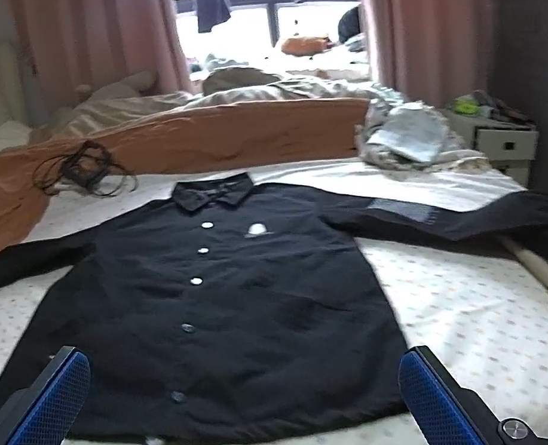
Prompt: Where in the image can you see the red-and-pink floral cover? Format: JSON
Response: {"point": null}

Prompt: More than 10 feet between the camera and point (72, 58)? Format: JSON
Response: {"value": false}

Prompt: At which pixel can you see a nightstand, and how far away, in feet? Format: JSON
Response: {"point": [501, 131], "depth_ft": 4.7}

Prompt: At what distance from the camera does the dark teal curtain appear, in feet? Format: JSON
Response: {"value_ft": null}

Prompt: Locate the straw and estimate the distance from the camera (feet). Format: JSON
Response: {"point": null, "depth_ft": null}

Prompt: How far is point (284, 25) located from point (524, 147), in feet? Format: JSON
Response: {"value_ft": 6.0}

